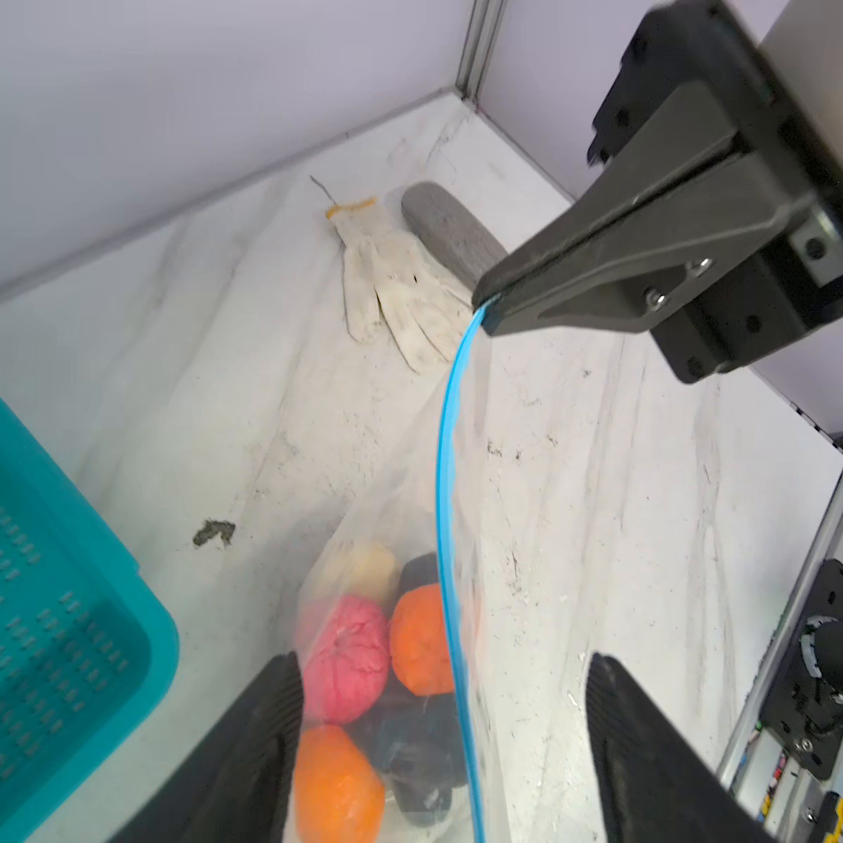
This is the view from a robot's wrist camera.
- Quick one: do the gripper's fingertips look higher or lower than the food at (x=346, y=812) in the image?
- higher
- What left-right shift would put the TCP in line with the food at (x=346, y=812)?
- 0.052 metres left
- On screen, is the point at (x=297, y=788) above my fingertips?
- no
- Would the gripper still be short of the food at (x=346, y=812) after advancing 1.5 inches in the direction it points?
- yes
